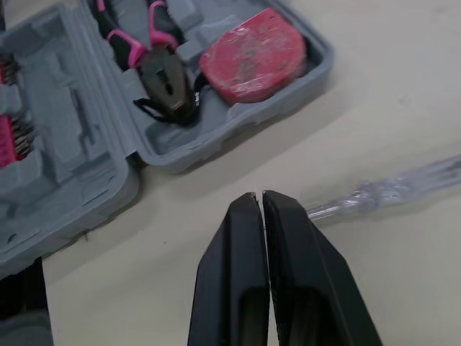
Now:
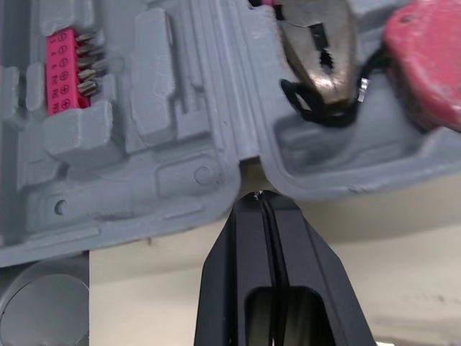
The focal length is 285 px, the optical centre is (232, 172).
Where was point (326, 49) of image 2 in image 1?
[167, 82]
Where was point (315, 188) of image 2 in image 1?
[171, 155]
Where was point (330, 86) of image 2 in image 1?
[173, 100]
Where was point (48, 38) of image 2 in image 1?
out of view
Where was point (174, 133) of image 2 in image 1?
[86, 157]
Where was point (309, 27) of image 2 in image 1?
[156, 73]
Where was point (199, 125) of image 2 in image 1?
[102, 148]
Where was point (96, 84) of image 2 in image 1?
[28, 144]
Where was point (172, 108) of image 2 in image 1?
[82, 142]
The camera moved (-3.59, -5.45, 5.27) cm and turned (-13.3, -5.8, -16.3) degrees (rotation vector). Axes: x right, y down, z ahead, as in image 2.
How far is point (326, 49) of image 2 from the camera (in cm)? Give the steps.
Match in image 1: (167, 82)
Lens distortion: small
Without the rotation = (167, 82) rotated by (13.3, 5.8, 16.3) degrees = (231, -8)
Disparity in x = 231 − 326 = -95 px
Pixels from centre = 231 − 232 = -1 px
Depth = (focal length × move right − pixels from centre × move ahead) ÷ disparity = (285 × (-3.59) − (-1) × 5.27) ÷ (-95) = (-1023.15 − (-5.27)) ÷ (-95) = -1017.88 ÷ (-95) = 10.7 cm
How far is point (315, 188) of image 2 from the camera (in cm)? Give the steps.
Match in image 1: (171, 155)
Lens distortion: small
Without the rotation = (171, 155) rotated by (13.3, 5.8, 16.3) degrees = (215, 75)
Disparity in y = 75 − 188 = -113 px
Pixels from centre = 75 − 172 = -97 px
Depth = (focal length × move down − pixels from centre × move ahead) ÷ disparity = (285 × (-5.45) − (-97) × 5.27) ÷ (-113) = (-1553.25 − (-511.19)) ÷ (-113) = -1042.06 ÷ (-113) = 9.2 cm
